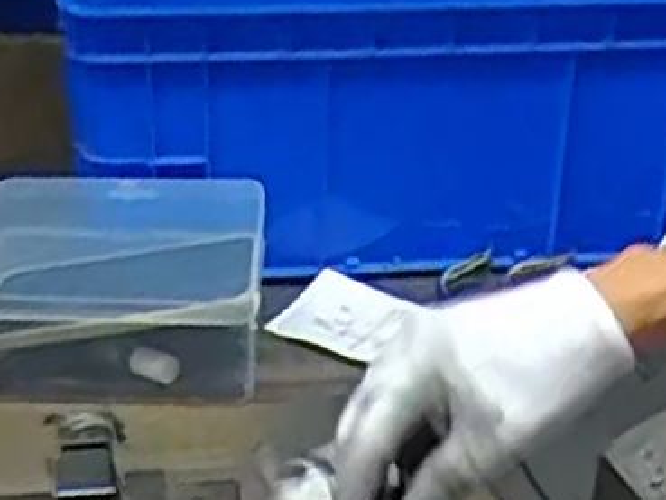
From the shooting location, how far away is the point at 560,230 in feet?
3.033

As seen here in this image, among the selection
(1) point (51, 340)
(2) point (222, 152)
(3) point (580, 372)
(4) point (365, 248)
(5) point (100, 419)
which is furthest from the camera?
(4) point (365, 248)

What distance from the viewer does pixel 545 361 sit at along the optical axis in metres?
0.485

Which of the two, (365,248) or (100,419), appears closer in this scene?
(100,419)

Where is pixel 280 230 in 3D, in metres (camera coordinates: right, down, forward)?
(-0.037, -0.014, 0.885)

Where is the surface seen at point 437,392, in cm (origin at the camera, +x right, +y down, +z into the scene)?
(4.1, 5.6, 49.3)

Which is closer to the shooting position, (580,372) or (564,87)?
(580,372)

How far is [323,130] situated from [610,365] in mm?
411

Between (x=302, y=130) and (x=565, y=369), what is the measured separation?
40.7 cm

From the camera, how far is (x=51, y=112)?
1240mm

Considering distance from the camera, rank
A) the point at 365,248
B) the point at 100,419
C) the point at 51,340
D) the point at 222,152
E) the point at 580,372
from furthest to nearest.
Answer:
the point at 365,248 > the point at 222,152 > the point at 51,340 > the point at 100,419 > the point at 580,372

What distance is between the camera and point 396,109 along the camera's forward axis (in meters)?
0.890

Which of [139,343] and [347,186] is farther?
[347,186]

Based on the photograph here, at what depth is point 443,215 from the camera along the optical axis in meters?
0.963

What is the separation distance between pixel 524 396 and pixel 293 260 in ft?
1.411

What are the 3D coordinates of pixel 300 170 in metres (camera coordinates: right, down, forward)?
(-0.023, -0.056, 0.876)

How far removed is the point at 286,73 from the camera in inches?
32.64

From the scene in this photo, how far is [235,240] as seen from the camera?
2.620 ft

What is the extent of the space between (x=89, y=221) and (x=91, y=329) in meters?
0.098

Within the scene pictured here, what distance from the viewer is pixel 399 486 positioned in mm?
499

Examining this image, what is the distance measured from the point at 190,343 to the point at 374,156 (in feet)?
0.724

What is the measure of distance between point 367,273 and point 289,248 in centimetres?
6.5

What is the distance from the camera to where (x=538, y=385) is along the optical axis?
48.5 centimetres
